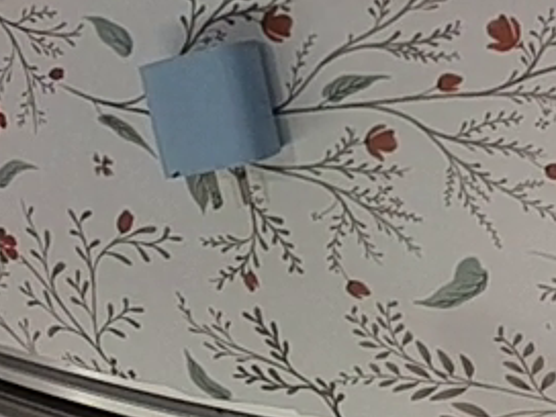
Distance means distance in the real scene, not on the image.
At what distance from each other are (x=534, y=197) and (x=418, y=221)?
42mm

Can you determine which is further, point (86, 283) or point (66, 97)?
point (86, 283)

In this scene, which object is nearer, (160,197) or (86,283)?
(160,197)

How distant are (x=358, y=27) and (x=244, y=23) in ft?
0.145

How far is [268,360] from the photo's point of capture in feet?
0.935

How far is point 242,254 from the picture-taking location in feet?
0.907

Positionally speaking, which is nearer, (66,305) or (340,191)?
(340,191)

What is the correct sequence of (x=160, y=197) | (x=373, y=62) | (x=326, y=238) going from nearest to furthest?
(x=373, y=62) < (x=326, y=238) < (x=160, y=197)

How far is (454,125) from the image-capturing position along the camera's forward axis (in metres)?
0.231

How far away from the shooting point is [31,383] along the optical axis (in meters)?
0.352

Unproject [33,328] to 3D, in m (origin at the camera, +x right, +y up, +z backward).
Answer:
(-0.123, -0.062, -0.337)

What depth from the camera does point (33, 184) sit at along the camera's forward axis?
31.2 cm

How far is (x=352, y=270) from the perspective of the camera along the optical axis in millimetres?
260

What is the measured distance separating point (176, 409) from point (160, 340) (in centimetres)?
3.7

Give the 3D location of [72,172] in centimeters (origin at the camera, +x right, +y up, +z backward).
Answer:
(-9.1, 1.4, -30.1)

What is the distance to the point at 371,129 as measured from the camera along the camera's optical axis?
24.3 centimetres

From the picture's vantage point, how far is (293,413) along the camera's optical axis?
288mm

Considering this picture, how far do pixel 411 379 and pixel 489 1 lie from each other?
0.144m

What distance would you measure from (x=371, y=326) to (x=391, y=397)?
0.104 ft

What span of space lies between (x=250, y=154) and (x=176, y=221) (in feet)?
0.206

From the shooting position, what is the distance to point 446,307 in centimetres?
24.9

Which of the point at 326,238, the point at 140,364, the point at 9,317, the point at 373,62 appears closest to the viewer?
the point at 373,62

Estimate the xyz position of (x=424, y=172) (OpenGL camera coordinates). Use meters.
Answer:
(0.051, 0.012, -0.239)
